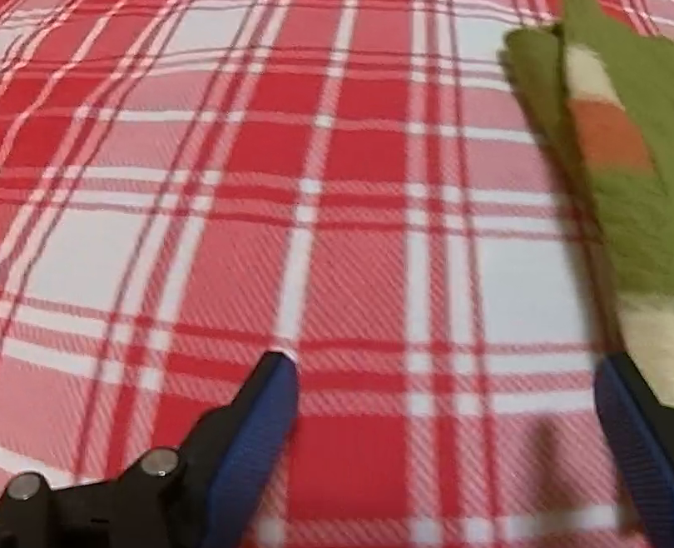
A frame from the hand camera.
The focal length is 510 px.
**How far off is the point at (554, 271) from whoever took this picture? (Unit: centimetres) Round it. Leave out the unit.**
17

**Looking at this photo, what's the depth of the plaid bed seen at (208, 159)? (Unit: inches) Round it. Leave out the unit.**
8

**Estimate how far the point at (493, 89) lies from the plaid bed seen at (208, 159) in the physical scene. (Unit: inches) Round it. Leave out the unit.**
5

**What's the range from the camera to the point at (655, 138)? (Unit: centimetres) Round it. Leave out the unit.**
17

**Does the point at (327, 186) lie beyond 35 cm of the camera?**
No

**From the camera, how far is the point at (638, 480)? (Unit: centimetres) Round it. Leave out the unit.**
7

